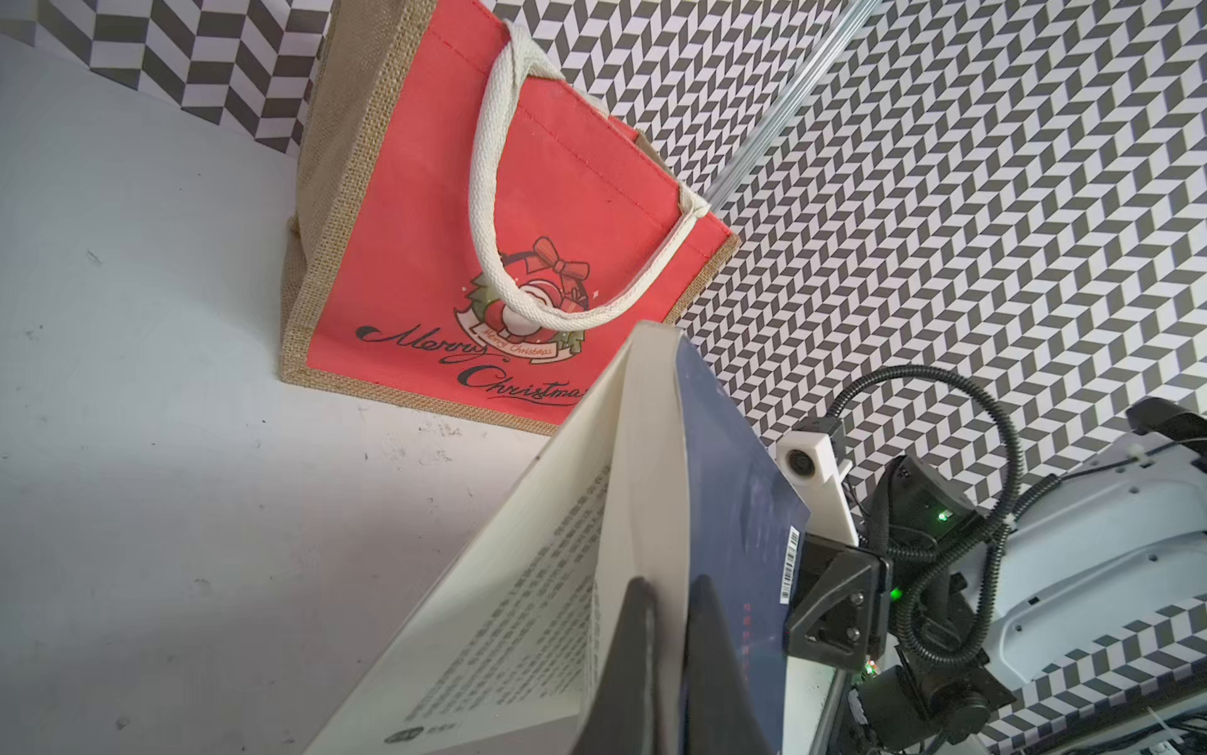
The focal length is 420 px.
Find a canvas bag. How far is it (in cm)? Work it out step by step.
Position in the image: (500, 229)
Edge pixels: (474, 419), (547, 60)
Apparent span = sqrt((547 - 474)^2 + (419 - 60)^2) = 366 px
Actual span: about 26.1 cm
Distance = focal length * actual span / apparent span = 420 * 26.1 / 366 = 30.0 cm
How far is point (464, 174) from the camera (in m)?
0.25
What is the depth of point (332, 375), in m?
0.30
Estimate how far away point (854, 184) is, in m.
0.74
